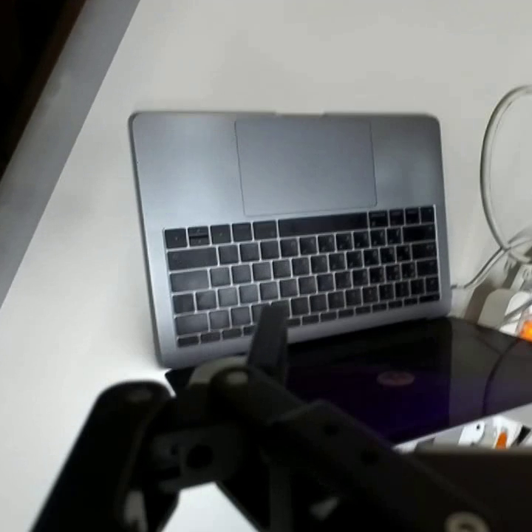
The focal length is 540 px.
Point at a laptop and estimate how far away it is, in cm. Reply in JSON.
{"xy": [292, 204], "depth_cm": 49.8}
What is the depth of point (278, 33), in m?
0.488
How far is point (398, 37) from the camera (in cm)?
54.5
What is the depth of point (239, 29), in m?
0.472
